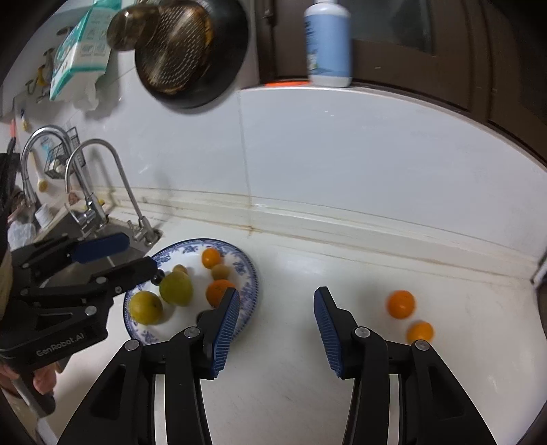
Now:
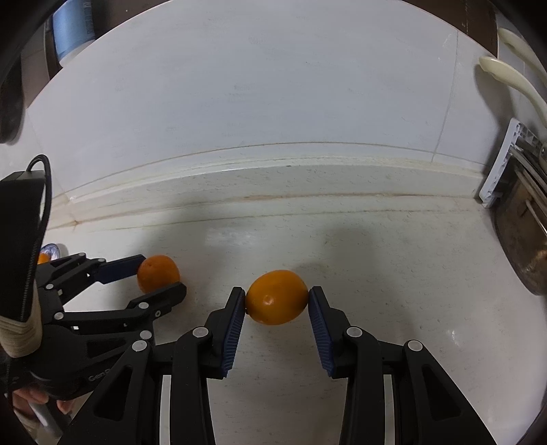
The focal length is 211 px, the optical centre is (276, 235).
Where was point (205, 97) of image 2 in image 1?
[439, 193]
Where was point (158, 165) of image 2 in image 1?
[384, 219]
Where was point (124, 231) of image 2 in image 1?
[336, 259]
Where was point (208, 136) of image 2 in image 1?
[427, 215]
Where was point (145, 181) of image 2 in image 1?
[369, 227]
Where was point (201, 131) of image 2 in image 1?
[425, 211]
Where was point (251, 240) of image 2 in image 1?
[436, 289]
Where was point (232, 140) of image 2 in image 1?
[438, 223]
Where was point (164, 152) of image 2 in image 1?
[394, 213]
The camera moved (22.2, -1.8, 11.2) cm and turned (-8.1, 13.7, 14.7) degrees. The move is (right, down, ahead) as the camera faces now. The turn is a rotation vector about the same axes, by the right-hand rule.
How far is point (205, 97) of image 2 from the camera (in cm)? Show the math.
In image 1: (439, 193)
Lens distortion: too large to triangulate
Estimated depth ≈ 16.4 cm
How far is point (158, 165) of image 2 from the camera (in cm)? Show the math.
In image 1: (384, 219)
Lens distortion: too large to triangulate
Estimated depth ≈ 21.6 cm
